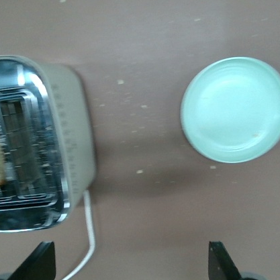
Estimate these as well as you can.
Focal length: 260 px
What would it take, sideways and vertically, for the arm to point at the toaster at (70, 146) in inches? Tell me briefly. Approximately 4.2 inches to the left and 1.8 inches up.
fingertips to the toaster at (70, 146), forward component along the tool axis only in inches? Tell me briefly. About 8.9 inches along the axis.
